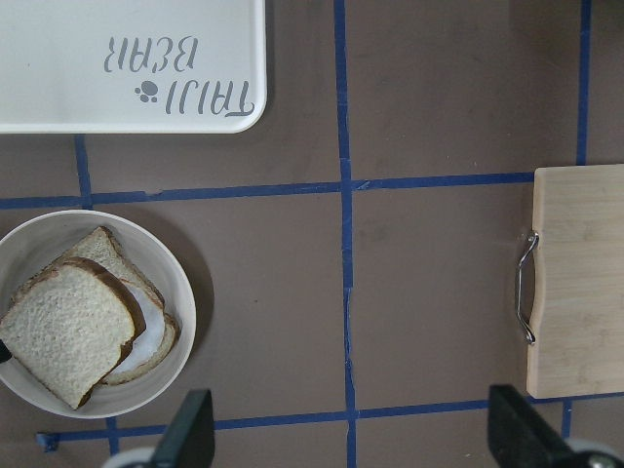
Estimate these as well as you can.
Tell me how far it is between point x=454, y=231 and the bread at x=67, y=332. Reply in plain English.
Roughly 384 millimeters in a straight line.
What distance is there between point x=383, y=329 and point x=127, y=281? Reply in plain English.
The distance is about 255 millimeters.
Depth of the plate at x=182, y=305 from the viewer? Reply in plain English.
The plate at x=182, y=305 sits about 436 millimeters away.
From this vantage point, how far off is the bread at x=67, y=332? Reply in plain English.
423 millimeters or so.
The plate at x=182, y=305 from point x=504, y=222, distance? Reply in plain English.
Roughly 328 millimeters in a straight line.
